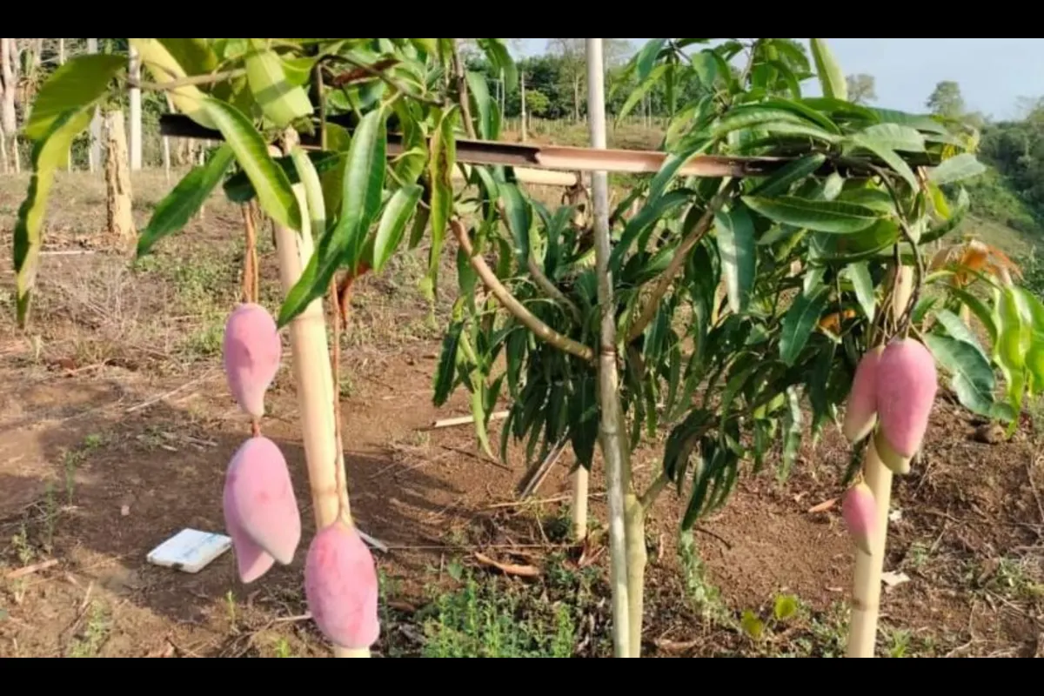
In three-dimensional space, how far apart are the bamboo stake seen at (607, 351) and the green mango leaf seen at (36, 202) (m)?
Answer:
1.05 meters
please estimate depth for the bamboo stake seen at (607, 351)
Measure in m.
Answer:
2.18 meters
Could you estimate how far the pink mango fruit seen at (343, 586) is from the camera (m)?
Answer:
1.43 meters
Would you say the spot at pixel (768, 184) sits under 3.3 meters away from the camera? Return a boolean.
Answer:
True
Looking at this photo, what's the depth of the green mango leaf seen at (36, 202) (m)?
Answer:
1.37 meters
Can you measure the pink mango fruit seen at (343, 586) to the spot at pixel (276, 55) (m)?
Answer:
0.59 meters
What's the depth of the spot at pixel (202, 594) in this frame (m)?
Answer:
3.21 meters
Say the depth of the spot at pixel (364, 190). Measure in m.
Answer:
1.48 meters
